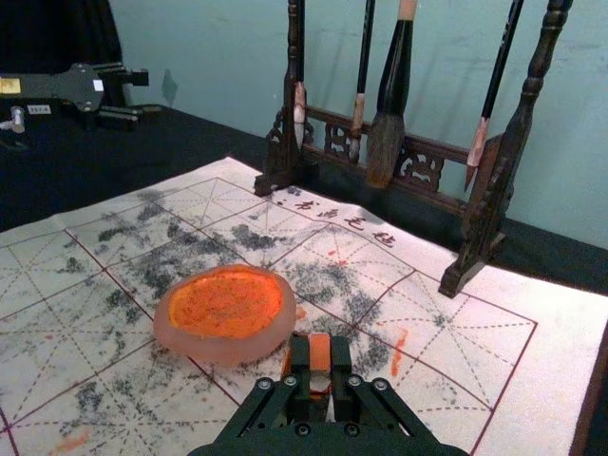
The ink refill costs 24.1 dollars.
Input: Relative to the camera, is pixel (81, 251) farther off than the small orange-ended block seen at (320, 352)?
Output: Yes.
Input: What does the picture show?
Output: A robot gripper holds a small object over a stained, grid-marked calligraphy sheet, with a round orange-filled dish and a wooden rack of hanging brushes nearby.
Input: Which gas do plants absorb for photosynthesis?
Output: Carbon dioxide
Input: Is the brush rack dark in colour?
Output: Yes, the rack is dark brown.
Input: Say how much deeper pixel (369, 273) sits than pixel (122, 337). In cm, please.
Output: Pixel (369, 273) sits deeper in the scene than pixel (122, 337), by 5.5 cm.
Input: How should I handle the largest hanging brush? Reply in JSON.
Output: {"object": "largest hanging brush", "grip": "hold it by the handle", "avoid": "squeezing or bending the bristles", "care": "lift it gently off the rack"}
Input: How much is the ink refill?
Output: 24.1 dollars
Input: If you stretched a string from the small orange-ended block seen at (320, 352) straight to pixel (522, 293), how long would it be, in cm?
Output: distance from the small orange-ended block seen at (320, 352) to pixel (522, 293) is roughly 23.3 cm
